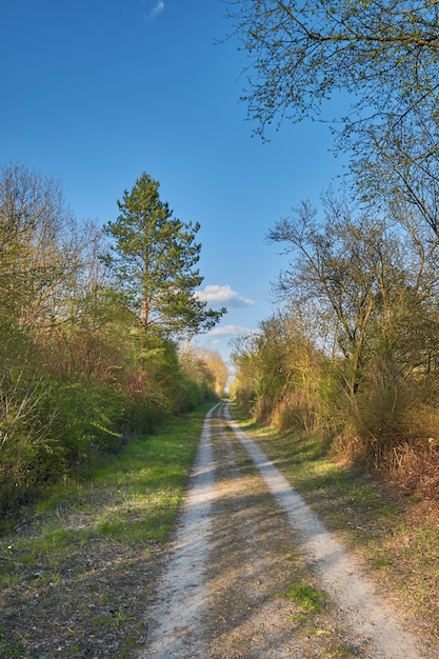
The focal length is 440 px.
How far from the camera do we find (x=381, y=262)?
43.3 ft

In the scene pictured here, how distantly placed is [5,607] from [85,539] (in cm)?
218

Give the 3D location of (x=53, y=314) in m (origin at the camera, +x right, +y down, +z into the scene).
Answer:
(-5.10, -0.47, 13.48)

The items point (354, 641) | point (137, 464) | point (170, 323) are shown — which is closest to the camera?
point (354, 641)

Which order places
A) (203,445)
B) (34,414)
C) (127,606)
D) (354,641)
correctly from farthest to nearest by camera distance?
(203,445)
(34,414)
(127,606)
(354,641)

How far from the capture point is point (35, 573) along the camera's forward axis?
567 centimetres

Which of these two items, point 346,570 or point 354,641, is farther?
point 346,570

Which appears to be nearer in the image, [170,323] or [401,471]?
[401,471]

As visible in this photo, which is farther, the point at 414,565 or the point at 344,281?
the point at 344,281

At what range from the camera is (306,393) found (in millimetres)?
19297

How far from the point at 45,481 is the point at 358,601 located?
752 centimetres

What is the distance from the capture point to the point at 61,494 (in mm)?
9531

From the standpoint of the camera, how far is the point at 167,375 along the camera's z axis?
2525 centimetres

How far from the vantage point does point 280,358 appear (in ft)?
82.4

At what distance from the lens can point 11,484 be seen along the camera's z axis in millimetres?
8250

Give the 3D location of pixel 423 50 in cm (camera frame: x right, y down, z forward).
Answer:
(254, -347, 546)

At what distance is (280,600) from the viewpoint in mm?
4785

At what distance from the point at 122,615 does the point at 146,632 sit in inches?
18.5

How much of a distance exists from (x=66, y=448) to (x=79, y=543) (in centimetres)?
390

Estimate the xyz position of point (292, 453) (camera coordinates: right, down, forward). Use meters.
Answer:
(2.70, 4.59, 16.30)

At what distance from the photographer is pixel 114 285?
75.9 feet

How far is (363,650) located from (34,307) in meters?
9.24

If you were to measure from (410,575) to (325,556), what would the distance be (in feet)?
3.71
